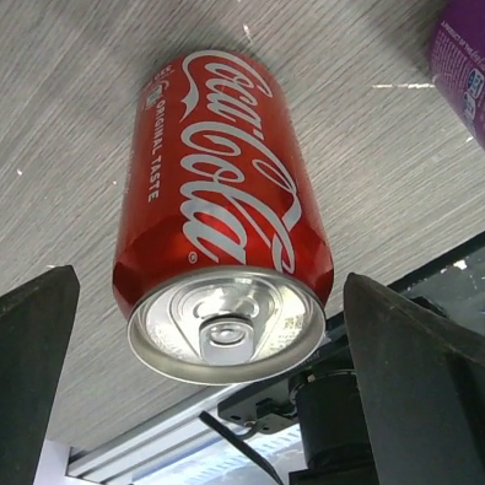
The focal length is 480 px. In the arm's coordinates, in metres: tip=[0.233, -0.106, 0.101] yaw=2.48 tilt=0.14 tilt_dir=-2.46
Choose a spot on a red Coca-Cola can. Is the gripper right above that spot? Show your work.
Red Coca-Cola can: pixel (222, 273)
Spot straight below the gripper: (208, 278)
Offset right in the picture ≈ 0.003 m
Offset up in the picture ≈ 0.028 m
Picture right, in the arm's axes = (cos(yaw), sin(yaw)) = (cos(2.48), sin(2.48)) = (-0.789, 0.614)
Picture up, in the arm's axes = (-sin(yaw), cos(yaw)) = (-0.614, -0.789)
Move = offset right × picture right + offset up × picture up = 0.003 × (-0.789, 0.614) + 0.028 × (-0.614, -0.789) = (-0.020, -0.020) m
Goal = tip + move = (0.233, -0.106) + (-0.020, -0.020) = (0.213, -0.126) m
Length of the move = √((-0.020)² + (-0.020)²) = 0.028 m
Lined up (within 0.02 m)? 0.028 ≥ 0.02, so no
